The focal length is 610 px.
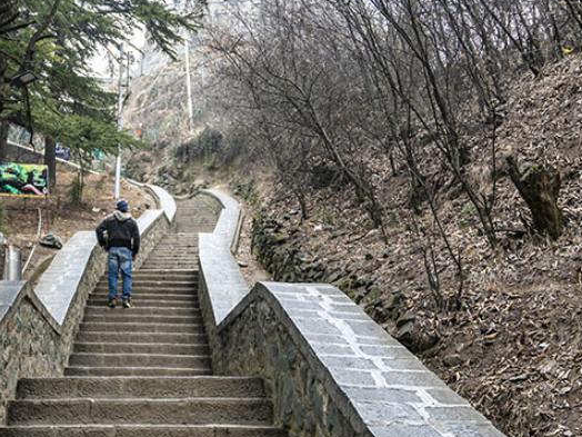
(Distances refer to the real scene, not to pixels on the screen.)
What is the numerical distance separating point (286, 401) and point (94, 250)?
6.20m

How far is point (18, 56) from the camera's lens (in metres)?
7.84

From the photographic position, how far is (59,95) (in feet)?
50.0

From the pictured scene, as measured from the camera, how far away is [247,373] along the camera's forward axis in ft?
18.4

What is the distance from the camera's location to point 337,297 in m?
5.05

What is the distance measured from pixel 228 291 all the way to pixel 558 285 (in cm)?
404

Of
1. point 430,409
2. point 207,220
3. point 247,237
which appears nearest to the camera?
point 430,409

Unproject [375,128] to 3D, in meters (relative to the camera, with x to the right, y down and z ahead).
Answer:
(1.40, -1.56, 11.02)

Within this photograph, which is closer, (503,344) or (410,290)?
(503,344)

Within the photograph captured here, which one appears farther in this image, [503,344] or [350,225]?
[350,225]

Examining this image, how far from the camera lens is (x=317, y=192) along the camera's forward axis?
44.6 feet

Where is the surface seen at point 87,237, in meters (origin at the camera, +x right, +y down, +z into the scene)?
(-3.65, 0.34, 10.46)

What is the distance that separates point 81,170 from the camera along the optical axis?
670 inches

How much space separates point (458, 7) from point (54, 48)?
8440 mm

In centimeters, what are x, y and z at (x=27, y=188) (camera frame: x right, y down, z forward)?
(-648, -74, 1409)

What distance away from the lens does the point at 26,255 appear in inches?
457

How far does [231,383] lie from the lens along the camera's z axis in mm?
5070

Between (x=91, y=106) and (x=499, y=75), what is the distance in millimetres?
10052

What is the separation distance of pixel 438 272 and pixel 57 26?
31.2 ft

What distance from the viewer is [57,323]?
6060 mm

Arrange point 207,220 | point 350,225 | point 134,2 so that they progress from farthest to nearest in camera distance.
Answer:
point 207,220, point 134,2, point 350,225

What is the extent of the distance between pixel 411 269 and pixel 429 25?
8.76ft

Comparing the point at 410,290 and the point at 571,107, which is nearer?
the point at 410,290
